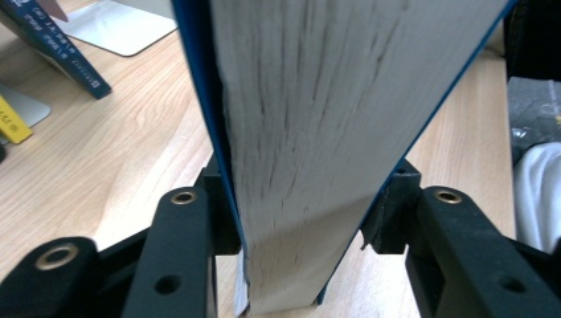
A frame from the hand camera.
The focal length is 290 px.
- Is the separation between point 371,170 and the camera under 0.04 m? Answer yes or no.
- no
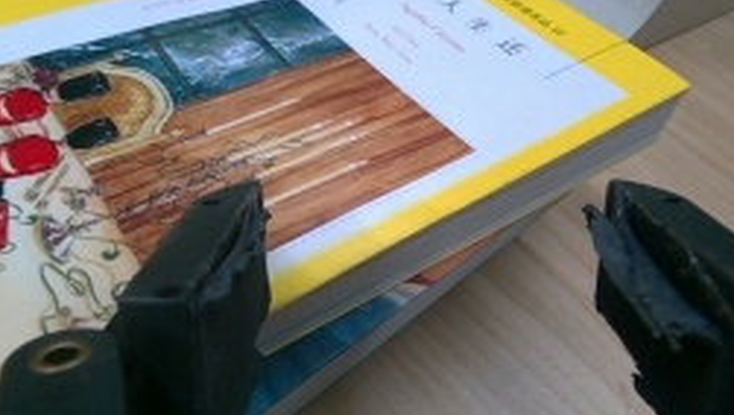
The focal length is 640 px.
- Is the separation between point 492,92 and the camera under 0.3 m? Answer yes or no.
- yes
